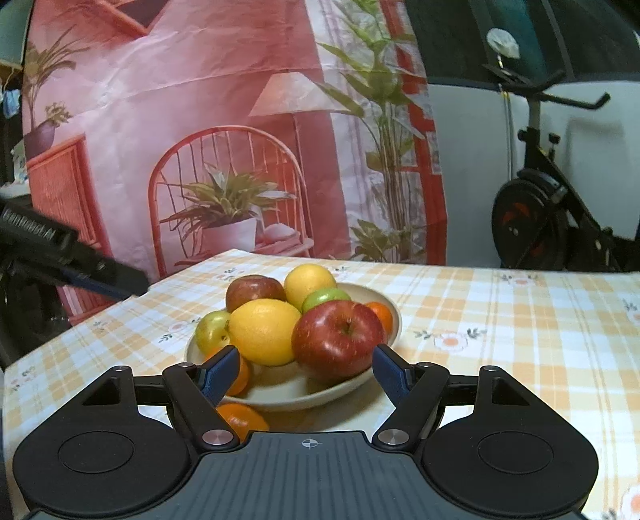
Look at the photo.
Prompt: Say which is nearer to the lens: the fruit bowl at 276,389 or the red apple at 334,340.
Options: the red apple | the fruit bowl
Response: the red apple

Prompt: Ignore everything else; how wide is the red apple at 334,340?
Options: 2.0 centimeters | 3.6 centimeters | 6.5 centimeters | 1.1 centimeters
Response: 6.5 centimeters

